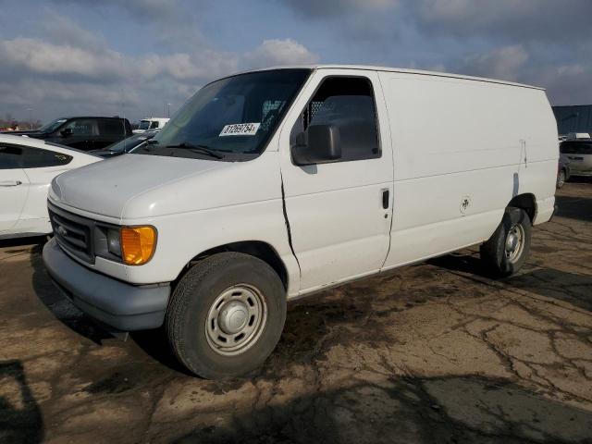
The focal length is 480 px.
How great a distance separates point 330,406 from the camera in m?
2.97

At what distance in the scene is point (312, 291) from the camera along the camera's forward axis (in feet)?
12.0

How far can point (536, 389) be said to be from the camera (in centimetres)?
320

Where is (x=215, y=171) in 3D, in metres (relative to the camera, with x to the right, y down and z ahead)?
(-0.51, -0.32, 3.02)

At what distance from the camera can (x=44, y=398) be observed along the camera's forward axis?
3.07m

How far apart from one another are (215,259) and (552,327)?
121 inches

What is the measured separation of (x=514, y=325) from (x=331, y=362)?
1.83 metres

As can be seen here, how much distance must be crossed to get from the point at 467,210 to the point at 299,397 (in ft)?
8.55

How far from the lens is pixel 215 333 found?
10.4 ft

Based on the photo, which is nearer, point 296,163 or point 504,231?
point 296,163

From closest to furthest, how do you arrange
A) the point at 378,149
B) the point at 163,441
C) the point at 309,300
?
the point at 163,441 → the point at 378,149 → the point at 309,300

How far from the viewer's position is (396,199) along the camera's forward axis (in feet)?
12.9

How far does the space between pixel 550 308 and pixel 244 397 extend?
3.21 m

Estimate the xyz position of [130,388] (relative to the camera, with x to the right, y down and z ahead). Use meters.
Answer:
(-1.11, 1.11, 3.20)

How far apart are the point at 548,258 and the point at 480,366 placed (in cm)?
368

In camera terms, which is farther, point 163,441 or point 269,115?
point 269,115

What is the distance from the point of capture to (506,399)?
3082 millimetres

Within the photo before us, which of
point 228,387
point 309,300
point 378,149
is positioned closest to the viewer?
point 228,387

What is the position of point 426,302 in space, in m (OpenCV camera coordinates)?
(1.30, 0.81, 4.77)

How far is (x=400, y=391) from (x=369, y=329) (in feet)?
3.21

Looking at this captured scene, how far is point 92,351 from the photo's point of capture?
3695mm

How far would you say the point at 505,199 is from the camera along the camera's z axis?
16.7ft
